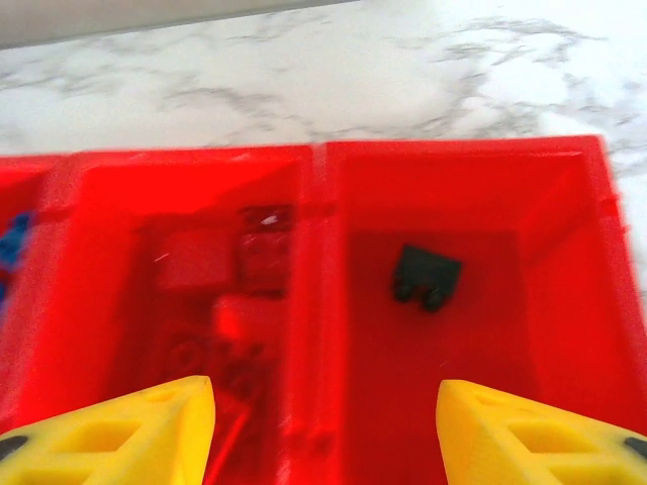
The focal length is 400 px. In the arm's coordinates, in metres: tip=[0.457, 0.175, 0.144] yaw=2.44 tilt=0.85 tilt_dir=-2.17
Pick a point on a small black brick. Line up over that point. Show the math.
Small black brick: at (425, 276)
Where the gripper would land: (341, 406)
Offset right in the image ≈ 0.039 m
Offset up in the image ≈ 0.062 m
Image right, in the arm's axes = (cos(yaw), sin(yaw)) = (cos(2.44), sin(2.44)) = (-0.764, 0.645)
Image up, in the arm's axes = (-sin(yaw), cos(yaw)) = (-0.645, -0.764)
Move = offset right * image right + offset up * image up = 0.039 * (-0.764, 0.645) + 0.062 * (-0.645, -0.764) = (-0.070, -0.022) m
New position = tip + move = (0.457, 0.175) + (-0.070, -0.022) = (0.387, 0.153) m
Distance to move = sqrt((-0.070)^2 + (-0.022)^2) = 0.073 m
Lined up before the move (within 0.02 m)? 0.073 >= 0.02, so no
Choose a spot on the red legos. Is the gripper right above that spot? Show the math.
Red legos: at (265, 261)
Where the gripper would land: (341, 406)
Offset right in the image ≈ -0.042 m
Offset up in the image ≈ 0.072 m
Image right, in the arm's axes = (cos(yaw), sin(yaw)) = (cos(2.44), sin(2.44)) = (-0.764, 0.645)
Image up, in the arm's axes = (-sin(yaw), cos(yaw)) = (-0.645, -0.764)
Move = offset right * image right + offset up * image up = -0.042 * (-0.764, 0.645) + 0.072 * (-0.645, -0.764) = (-0.014, -0.082) m
New position = tip + move = (0.457, 0.175) + (-0.014, -0.082) = (0.443, 0.093) m
Distance to move = sqrt((-0.014)^2 + (-0.082)^2) = 0.083 m
Lined up (within 0.02 m)? 0.083 >= 0.02, so no
